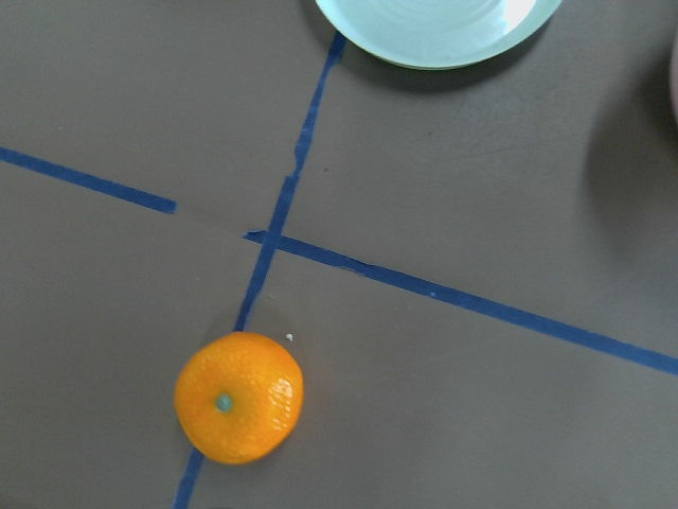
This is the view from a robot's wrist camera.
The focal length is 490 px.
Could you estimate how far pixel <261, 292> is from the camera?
32.9 cm
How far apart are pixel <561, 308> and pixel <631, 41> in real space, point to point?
18.5 cm
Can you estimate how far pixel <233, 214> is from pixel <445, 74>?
17.4 cm
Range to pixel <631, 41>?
32.6 cm
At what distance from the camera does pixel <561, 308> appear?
30.9 cm
